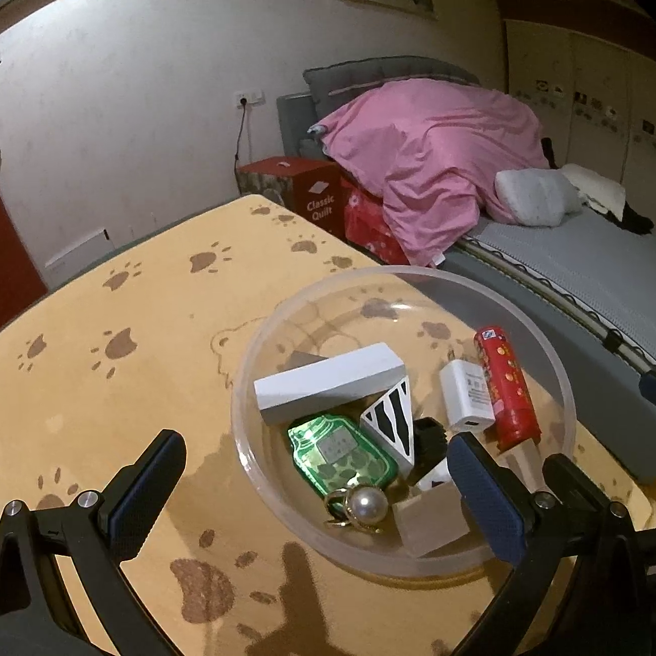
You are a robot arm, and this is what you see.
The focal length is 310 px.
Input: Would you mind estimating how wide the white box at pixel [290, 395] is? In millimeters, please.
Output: 29
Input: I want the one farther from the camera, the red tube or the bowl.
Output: bowl
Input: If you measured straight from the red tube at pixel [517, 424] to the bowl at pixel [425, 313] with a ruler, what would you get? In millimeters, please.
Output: 132
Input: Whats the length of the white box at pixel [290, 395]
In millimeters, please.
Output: 89
